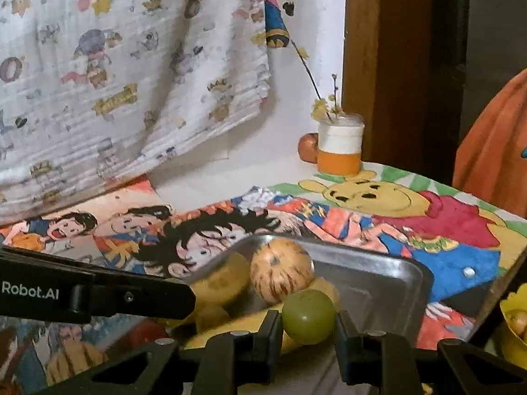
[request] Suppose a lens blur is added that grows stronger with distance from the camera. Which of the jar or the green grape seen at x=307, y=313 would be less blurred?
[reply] the green grape
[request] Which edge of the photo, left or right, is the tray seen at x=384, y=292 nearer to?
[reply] right
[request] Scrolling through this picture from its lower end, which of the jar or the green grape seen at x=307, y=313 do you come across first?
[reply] the green grape
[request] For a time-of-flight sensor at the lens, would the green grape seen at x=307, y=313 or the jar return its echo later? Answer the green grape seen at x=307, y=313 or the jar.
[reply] the jar
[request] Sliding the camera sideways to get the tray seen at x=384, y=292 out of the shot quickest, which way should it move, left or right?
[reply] left
